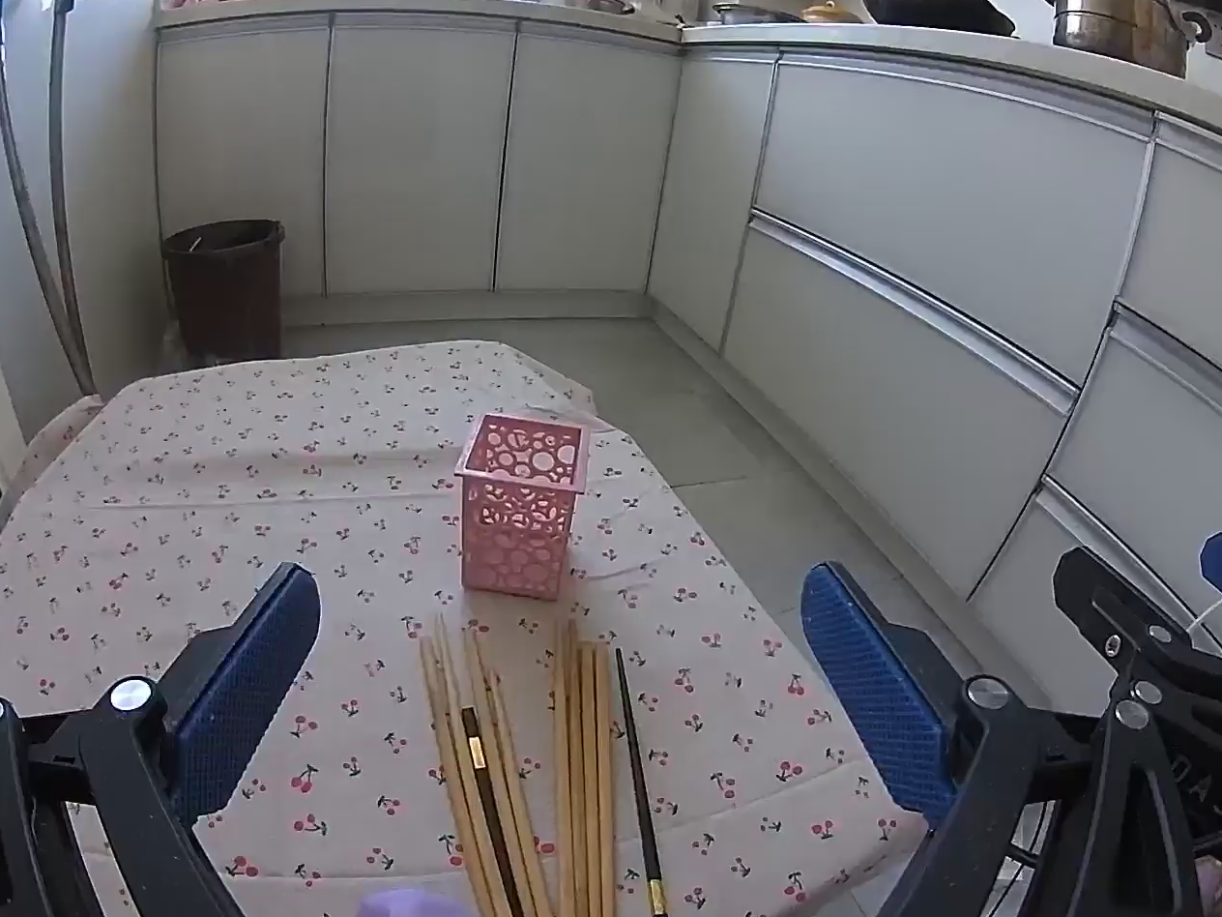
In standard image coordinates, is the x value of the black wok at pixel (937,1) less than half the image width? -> no
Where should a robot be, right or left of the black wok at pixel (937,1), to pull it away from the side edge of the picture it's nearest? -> left
